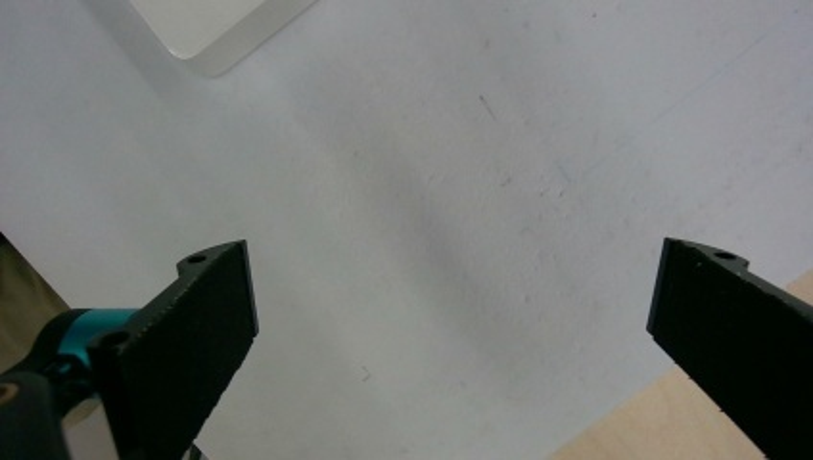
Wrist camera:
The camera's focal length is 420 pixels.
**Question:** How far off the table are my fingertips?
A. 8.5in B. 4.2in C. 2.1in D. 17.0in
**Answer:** B.

